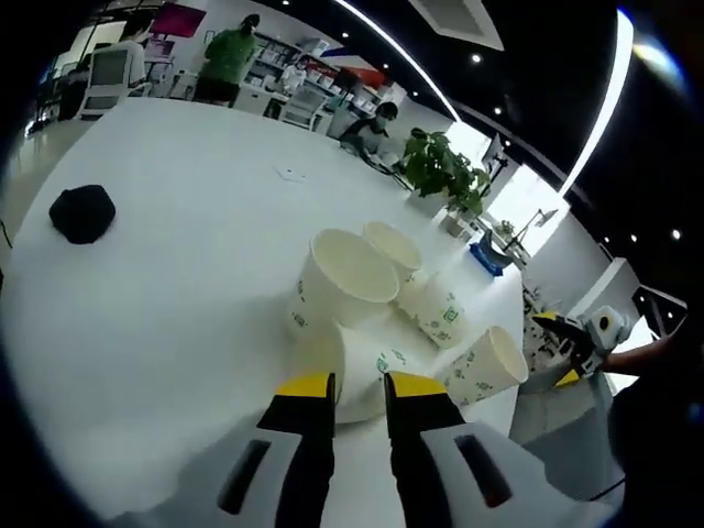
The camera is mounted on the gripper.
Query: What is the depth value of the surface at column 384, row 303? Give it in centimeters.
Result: About 14.9 cm.
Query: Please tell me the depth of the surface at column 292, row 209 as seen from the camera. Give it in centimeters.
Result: About 34.5 cm.
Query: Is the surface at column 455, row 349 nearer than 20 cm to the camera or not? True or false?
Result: False.
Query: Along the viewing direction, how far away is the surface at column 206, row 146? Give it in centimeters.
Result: About 35.0 cm.
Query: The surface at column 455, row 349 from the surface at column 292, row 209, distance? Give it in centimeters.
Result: About 32.8 cm.
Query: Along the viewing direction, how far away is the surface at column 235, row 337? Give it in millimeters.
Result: About 158 mm.
